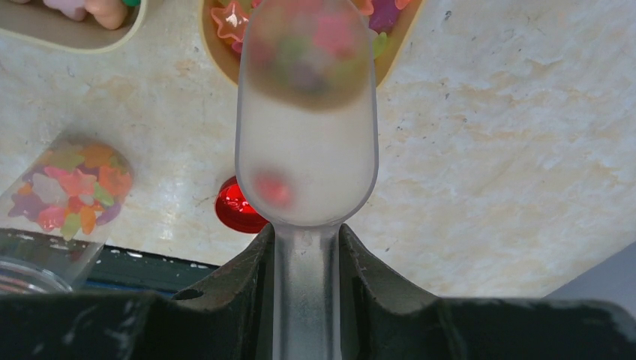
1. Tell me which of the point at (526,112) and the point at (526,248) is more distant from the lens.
point at (526,248)
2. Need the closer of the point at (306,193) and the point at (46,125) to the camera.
point at (306,193)
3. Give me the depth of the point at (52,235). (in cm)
19.9
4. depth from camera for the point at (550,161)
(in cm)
28.8
